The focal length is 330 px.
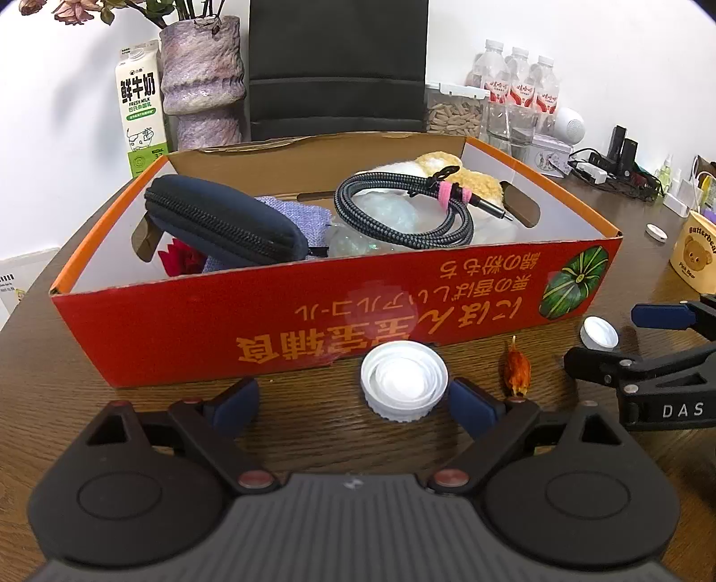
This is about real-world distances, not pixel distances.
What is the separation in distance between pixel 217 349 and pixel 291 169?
0.758ft

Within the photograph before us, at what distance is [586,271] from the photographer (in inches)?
6.77

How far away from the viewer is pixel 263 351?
15.2 cm

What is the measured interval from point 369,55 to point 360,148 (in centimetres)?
20.0

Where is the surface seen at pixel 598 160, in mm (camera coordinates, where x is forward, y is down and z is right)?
(568, -319, 558)

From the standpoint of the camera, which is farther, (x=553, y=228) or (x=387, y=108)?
(x=387, y=108)

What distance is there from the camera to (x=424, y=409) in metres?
0.142

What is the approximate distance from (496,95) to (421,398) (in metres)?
0.559

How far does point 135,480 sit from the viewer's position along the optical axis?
0.049 meters

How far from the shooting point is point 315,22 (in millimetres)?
341

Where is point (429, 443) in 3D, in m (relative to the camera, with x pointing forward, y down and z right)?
(0.141, 0.067, 0.034)

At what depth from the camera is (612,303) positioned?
0.734ft

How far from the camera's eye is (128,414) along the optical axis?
3.00 inches

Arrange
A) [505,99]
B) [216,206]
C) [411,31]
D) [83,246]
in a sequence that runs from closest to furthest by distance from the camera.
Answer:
[216,206] → [83,246] → [411,31] → [505,99]

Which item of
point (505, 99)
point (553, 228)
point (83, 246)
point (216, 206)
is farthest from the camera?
point (505, 99)

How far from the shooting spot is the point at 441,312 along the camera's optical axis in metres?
0.162

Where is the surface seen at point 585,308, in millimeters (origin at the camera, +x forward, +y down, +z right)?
(203, 7, 168)

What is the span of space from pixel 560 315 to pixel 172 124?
22.62 inches

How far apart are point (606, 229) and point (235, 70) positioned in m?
0.496

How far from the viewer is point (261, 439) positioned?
14.1cm

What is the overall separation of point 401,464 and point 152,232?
224 mm

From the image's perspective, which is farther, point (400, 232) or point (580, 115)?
point (580, 115)

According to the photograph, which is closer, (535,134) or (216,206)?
(216,206)
